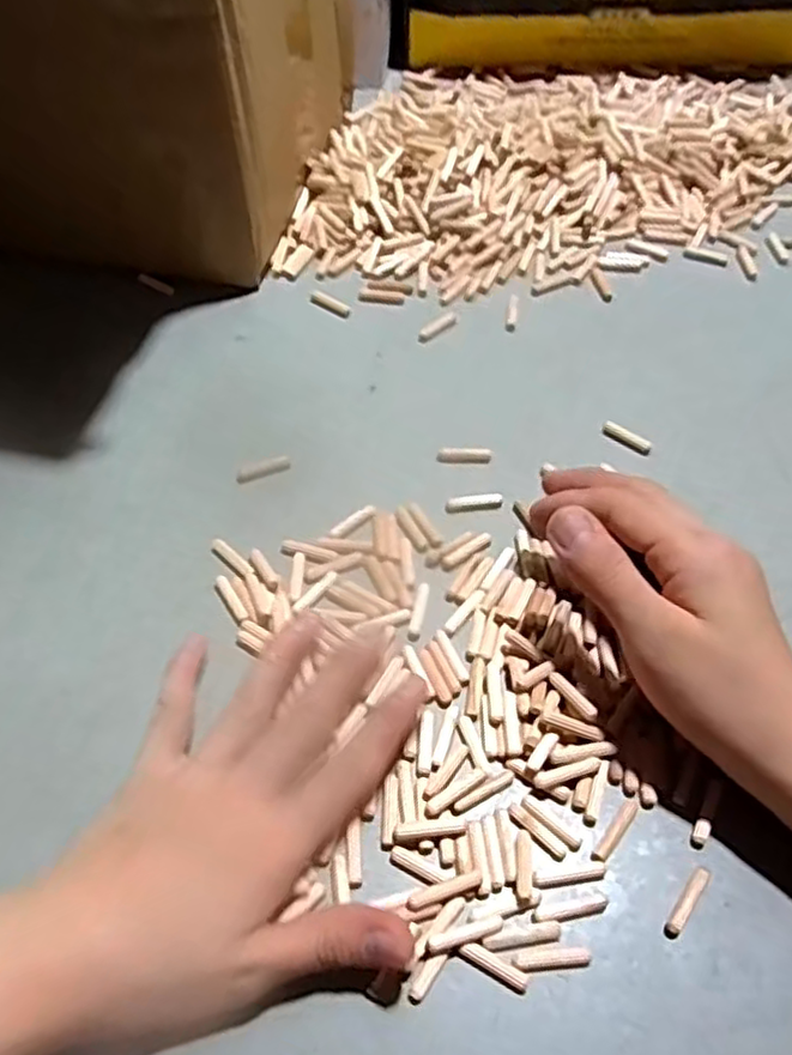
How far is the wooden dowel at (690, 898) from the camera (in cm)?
30.5
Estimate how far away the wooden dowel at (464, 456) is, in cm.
43.1
